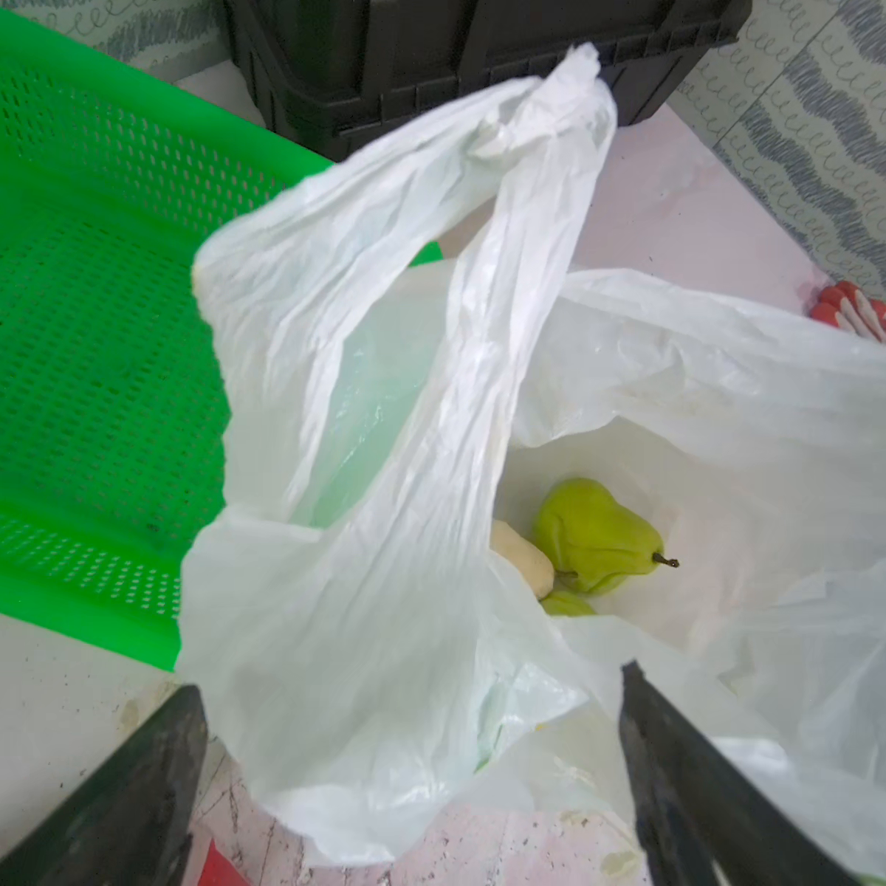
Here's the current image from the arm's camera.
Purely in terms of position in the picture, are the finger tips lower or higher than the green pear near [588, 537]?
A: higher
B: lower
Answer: B: lower
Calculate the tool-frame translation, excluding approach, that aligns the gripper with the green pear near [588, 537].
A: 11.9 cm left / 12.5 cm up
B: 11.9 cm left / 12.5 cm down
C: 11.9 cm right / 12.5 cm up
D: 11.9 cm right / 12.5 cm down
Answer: D: 11.9 cm right / 12.5 cm down
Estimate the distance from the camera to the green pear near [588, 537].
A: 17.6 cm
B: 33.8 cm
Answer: B: 33.8 cm
